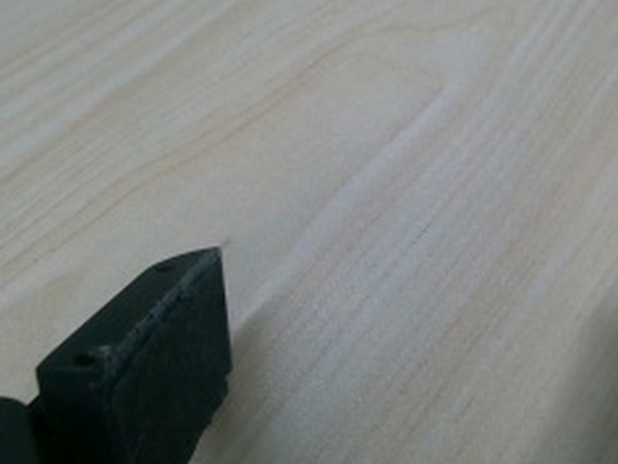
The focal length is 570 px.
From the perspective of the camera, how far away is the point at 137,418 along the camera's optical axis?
0.223 ft

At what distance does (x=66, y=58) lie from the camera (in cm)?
15.2

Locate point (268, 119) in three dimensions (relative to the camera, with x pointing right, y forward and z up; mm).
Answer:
(-9, 134, 26)

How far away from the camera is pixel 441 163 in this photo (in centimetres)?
12.1

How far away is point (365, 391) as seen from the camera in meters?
0.10

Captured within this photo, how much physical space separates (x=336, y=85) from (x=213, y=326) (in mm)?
73

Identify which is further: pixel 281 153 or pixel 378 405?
pixel 281 153

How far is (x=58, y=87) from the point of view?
14.7cm

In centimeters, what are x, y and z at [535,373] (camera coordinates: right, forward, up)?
(4.0, 9.6, -2.5)

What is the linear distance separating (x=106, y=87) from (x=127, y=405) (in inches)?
3.91

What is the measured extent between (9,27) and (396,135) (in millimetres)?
106

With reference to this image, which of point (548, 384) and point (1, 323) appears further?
point (1, 323)

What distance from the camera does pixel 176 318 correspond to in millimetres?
77

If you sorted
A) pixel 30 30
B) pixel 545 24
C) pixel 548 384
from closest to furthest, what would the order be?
pixel 548 384, pixel 545 24, pixel 30 30

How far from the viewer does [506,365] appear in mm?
98

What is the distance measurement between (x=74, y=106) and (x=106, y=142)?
1.5cm

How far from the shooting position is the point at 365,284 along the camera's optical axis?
11.0 centimetres

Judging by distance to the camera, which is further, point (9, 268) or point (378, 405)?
point (9, 268)

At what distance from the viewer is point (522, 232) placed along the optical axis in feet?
0.36

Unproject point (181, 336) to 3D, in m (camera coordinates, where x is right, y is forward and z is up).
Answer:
(-0.016, 0.078, -0.014)

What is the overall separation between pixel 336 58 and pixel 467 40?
1.30 inches

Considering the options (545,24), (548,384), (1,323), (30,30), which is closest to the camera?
(548,384)

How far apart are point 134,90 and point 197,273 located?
7.6cm
